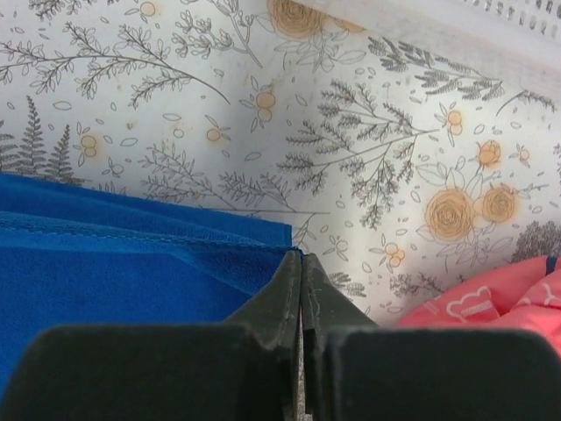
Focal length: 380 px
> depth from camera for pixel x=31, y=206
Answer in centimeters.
23.9 centimeters or so.
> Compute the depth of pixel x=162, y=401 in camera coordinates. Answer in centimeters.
Roughly 3.1 centimeters from the viewpoint.
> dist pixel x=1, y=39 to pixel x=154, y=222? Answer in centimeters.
14.6 centimeters or so.
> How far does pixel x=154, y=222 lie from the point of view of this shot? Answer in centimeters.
Close to 24.1 centimeters.
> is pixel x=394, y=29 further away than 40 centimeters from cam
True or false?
false
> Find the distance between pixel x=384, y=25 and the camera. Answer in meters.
It's about 0.229 meters away.
